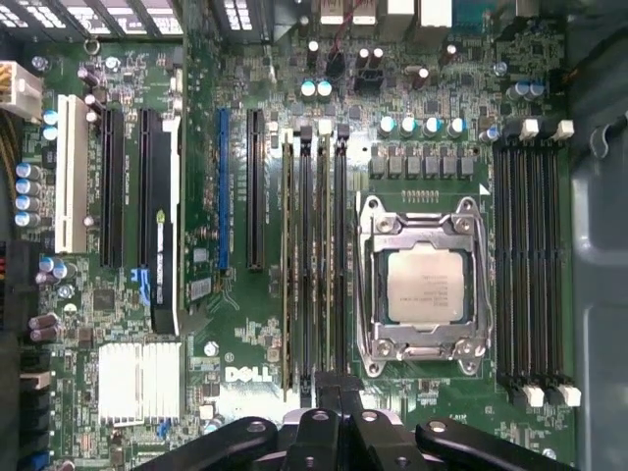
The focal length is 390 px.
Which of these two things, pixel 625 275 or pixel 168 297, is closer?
pixel 168 297

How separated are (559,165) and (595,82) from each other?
46 millimetres

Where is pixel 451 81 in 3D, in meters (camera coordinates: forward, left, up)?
(0.231, -0.083, 0.095)

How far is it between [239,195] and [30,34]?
14.9 centimetres

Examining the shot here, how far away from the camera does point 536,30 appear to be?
233mm

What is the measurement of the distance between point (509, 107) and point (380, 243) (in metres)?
0.114

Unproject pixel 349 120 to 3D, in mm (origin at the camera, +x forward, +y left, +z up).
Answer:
(229, -22, 71)

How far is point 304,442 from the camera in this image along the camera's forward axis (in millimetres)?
98

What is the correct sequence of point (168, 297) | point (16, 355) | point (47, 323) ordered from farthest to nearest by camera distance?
point (47, 323), point (16, 355), point (168, 297)

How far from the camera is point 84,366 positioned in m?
0.220

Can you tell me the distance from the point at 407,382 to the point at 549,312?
9.3 centimetres

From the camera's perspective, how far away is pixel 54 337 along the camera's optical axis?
0.719 ft

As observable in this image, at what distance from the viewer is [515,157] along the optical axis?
0.740ft

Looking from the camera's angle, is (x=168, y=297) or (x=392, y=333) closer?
(x=168, y=297)

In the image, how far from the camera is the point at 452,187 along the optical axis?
0.229 metres

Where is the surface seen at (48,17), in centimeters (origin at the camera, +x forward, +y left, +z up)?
(20.3, 13.9, 11.8)

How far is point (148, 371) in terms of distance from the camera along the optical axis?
8.32 inches

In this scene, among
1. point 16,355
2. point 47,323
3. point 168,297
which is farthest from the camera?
point 47,323

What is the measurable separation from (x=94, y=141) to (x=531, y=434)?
12.06 inches

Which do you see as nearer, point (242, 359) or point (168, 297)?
point (168, 297)

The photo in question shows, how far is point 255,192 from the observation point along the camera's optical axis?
8.77 inches

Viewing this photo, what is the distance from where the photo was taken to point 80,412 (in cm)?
21.9

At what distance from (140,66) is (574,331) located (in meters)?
0.299
